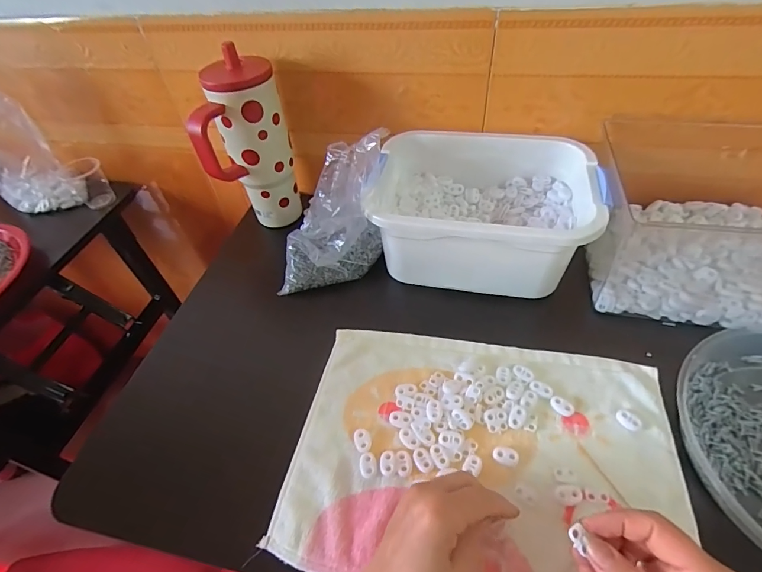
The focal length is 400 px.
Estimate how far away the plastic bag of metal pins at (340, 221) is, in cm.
49.2
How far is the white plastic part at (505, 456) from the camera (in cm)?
35.3
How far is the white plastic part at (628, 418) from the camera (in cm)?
36.6
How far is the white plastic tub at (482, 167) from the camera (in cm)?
49.5
